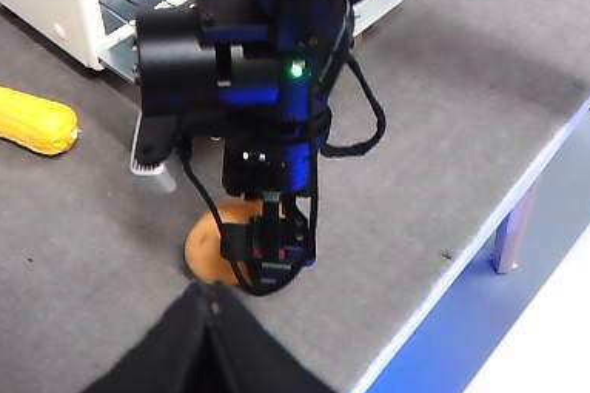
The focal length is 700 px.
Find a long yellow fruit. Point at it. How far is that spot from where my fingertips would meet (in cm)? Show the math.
Where the fingertips would meet: at (211, 330), depth ≈ 12.3 cm
Long yellow fruit: at (42, 124), depth ≈ 60.3 cm
Ahead = object depth - fingertip depth = 60.3 - 12.3 = 48.0 cm
Right of the fingertips ≈ -14.2 cm
Down from the fingertips ≈ -6.3 cm
Total distance = √(ahead² + right² + down²) = √(48.0² + (-14.2)² + (-6.3)²) = 50.5 cm
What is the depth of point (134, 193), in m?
0.597
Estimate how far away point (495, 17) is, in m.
0.723
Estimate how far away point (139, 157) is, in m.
0.489
